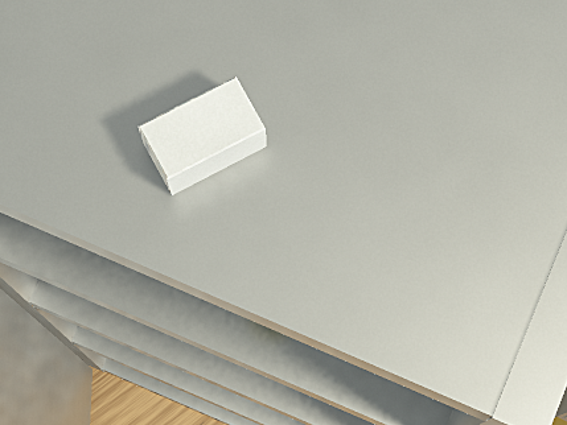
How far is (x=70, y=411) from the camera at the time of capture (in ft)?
2.927

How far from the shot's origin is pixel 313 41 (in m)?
0.423

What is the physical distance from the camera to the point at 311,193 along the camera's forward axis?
0.413 metres

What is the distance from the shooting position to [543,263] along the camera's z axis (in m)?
0.408

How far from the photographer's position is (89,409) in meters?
0.976

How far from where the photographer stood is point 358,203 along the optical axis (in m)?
0.412

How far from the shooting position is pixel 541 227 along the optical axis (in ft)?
1.346

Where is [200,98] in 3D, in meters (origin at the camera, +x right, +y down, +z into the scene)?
(-0.024, -0.033, 0.399)

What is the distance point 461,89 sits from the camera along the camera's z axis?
0.420 m

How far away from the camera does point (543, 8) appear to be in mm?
426
